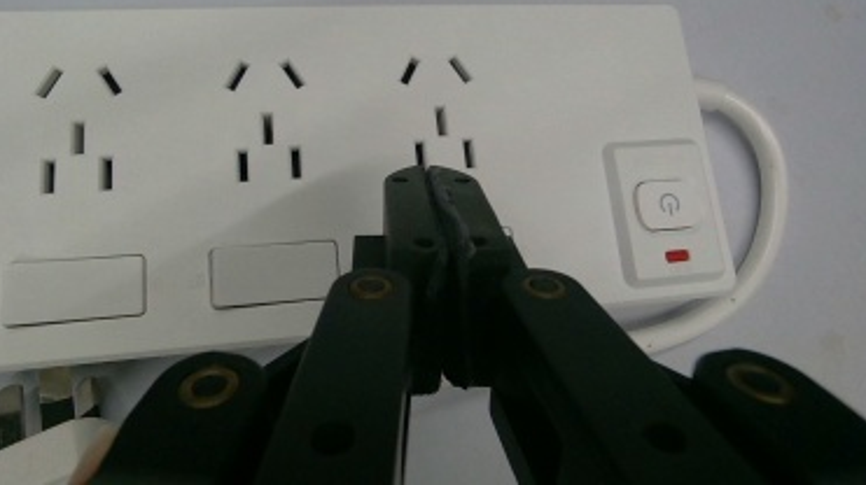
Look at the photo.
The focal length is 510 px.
Question: which way does the power switch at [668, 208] need to move to get to the white power strip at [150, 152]? left or right? Answer in JSON.
Answer: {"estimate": "left"}

Question: width of the power switch less than 2.9 centimeters? Answer in JSON.
Answer: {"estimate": true}

